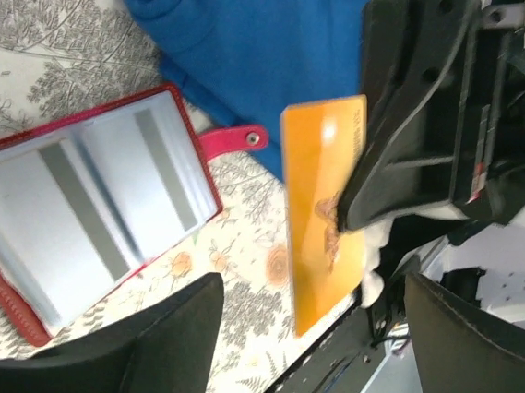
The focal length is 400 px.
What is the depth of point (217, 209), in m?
0.310
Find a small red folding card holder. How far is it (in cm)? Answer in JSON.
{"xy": [87, 191], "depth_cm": 22.5}
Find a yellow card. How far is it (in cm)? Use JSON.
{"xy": [323, 126], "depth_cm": 14.3}
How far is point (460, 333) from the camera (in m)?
0.092
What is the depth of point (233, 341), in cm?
34.5
